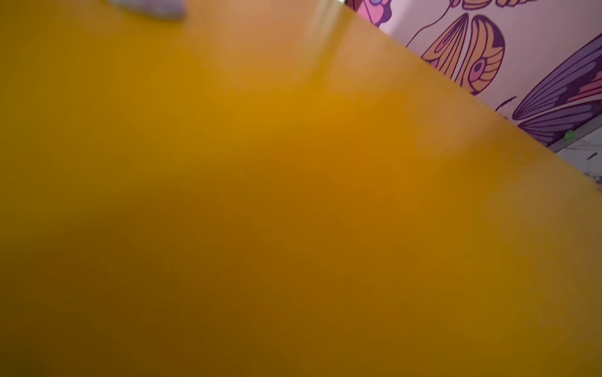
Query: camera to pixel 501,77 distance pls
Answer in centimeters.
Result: Around 31.4 cm
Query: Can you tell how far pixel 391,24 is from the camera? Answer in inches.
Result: Around 12.1 in
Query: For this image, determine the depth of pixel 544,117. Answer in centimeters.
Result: Around 33.0 cm
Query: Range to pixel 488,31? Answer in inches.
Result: Around 11.3 in
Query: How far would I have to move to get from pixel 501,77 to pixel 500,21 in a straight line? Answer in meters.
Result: Around 0.073 m
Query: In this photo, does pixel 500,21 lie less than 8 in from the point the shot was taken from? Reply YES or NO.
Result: NO
